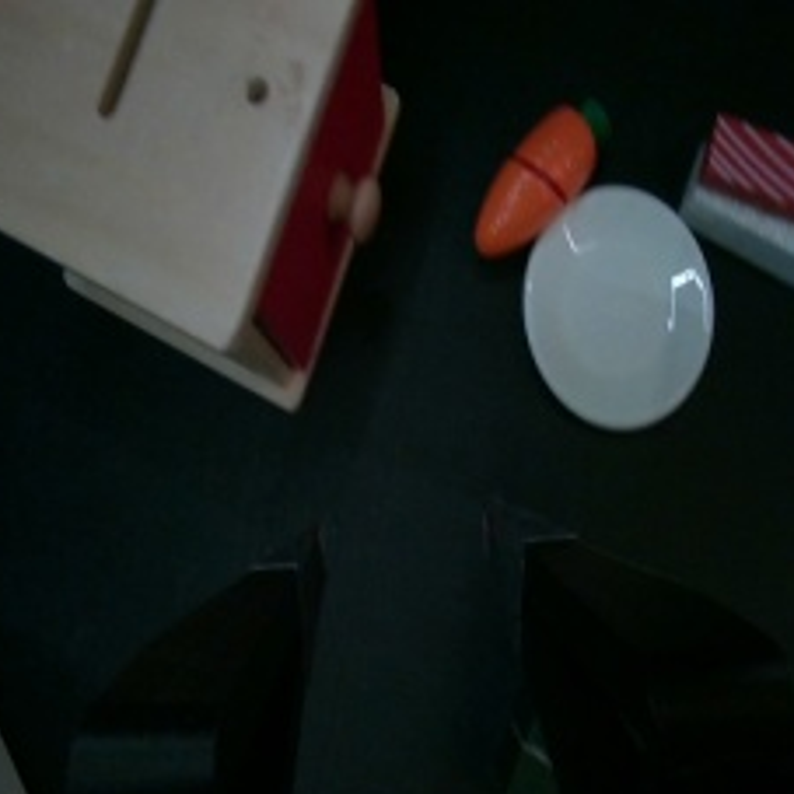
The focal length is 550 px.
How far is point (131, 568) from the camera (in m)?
0.319
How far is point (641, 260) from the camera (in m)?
0.324
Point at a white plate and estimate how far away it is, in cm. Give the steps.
Location: (617, 288)
Endpoints: (526, 307), (711, 307)
Apparent size = 711 − 526 = 185 px
Actual size ≈ 10.8 cm
Depth = focal length × actual size / apparent size = 550 × 10.8 / 185 = 32.1 cm
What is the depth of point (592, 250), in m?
0.326
